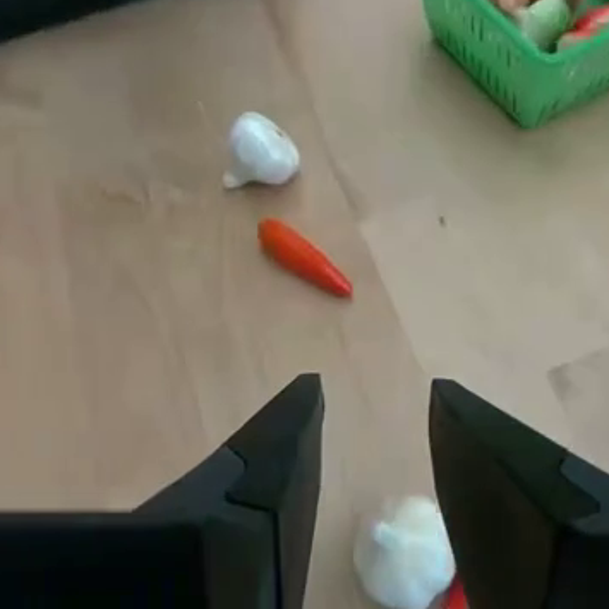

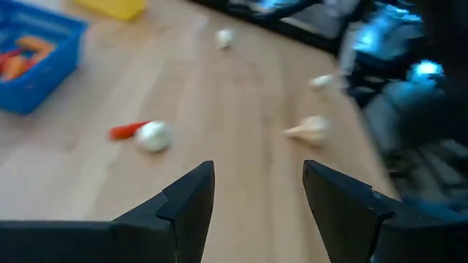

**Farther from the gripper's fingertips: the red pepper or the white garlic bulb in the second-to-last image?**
white garlic bulb

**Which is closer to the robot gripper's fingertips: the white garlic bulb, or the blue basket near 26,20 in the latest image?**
white garlic bulb

